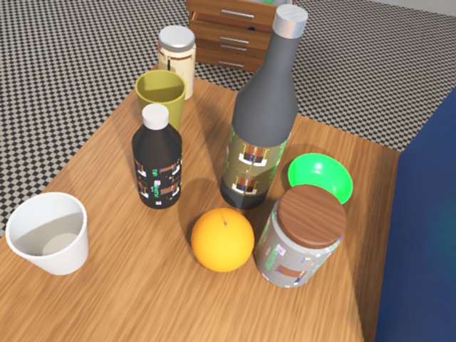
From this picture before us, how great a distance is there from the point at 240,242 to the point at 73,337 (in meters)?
0.23

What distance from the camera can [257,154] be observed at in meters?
0.45

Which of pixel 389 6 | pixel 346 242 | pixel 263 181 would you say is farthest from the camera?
pixel 389 6

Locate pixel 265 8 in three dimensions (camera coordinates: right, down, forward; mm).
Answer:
(163, -710, 1574)

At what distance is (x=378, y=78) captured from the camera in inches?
88.76

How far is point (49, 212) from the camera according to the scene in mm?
459

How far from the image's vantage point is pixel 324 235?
0.39m

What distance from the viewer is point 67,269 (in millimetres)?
452

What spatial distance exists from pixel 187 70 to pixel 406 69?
217.3cm

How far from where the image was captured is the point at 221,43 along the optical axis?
2001 mm

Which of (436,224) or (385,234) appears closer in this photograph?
(436,224)

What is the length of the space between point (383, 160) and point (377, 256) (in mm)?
195

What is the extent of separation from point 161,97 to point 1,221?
1.17 m

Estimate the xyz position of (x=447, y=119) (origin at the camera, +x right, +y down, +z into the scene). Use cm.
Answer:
(31.0, -7.3, 50.9)

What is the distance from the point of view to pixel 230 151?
1.565ft

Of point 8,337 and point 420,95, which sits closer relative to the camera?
point 8,337

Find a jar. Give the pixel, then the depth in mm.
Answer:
(178, 54), 592 mm

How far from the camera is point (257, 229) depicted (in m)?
0.54
